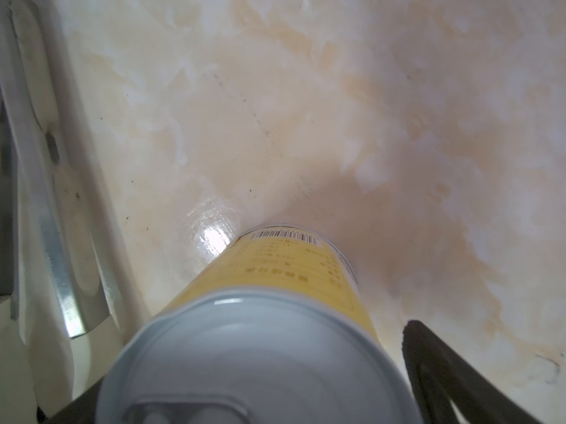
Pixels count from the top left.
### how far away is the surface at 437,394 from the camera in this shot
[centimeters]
8.1 cm.

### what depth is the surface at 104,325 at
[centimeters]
11.3 cm.

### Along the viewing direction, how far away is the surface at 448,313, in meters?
0.109 m.

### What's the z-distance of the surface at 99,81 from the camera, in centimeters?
10.8 cm.

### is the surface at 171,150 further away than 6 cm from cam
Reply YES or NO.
YES.

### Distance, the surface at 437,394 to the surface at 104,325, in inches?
5.4 in.

